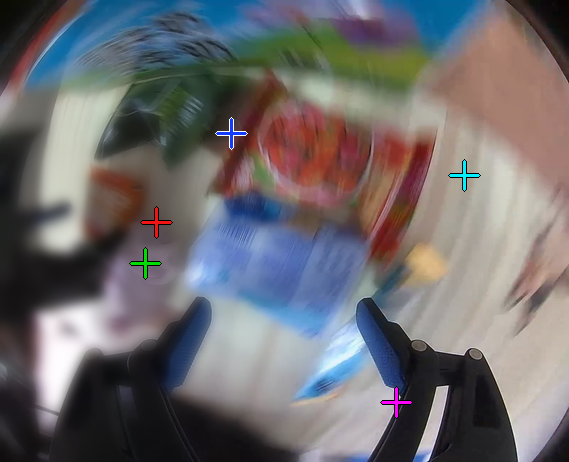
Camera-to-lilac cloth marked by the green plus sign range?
15.2 cm

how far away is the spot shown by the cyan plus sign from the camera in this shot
11.7 cm

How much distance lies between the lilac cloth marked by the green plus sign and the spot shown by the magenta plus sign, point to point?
29.8 cm

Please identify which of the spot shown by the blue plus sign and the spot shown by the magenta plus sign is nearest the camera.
the spot shown by the blue plus sign

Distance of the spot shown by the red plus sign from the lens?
17.4 cm

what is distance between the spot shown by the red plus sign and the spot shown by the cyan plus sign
25.9 cm

